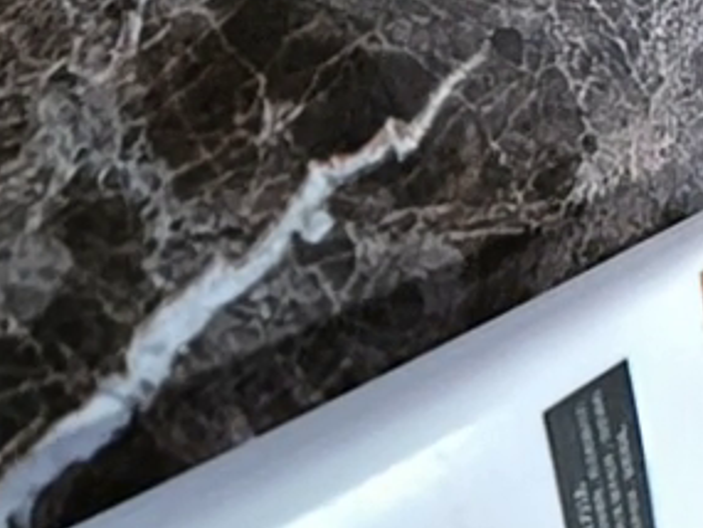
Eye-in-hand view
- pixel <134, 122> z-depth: 92 millimeters
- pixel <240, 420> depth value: 98 millimeters
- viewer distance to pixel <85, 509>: 88 millimeters
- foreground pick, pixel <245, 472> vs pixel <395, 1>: Pixel <245, 472>
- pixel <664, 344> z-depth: 111 millimeters
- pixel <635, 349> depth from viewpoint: 108 millimeters
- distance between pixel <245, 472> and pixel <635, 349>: 55 millimeters
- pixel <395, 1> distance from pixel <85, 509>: 76 millimeters
